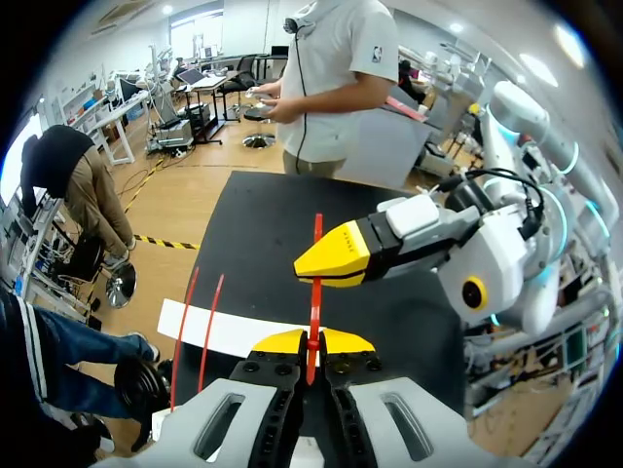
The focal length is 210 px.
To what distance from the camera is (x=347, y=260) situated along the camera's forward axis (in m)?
0.120

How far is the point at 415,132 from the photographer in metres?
1.349

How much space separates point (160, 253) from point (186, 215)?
0.377 m

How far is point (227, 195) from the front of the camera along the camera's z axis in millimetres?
555

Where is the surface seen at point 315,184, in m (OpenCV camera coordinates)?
(-0.001, -0.174, 0.623)

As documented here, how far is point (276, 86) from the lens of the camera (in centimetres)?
57.9

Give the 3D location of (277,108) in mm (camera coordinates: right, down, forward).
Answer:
(-109, -376, 494)

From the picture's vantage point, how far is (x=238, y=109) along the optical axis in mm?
2382

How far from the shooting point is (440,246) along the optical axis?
138 millimetres

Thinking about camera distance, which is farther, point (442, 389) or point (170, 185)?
point (170, 185)

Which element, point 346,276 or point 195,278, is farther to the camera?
point 195,278

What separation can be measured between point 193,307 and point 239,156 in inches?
77.81

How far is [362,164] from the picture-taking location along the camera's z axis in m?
1.715

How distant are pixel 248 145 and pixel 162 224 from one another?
4.085 ft

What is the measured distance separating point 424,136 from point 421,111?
21.1cm

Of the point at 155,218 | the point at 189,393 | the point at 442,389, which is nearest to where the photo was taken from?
the point at 189,393

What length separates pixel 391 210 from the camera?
0.120 meters
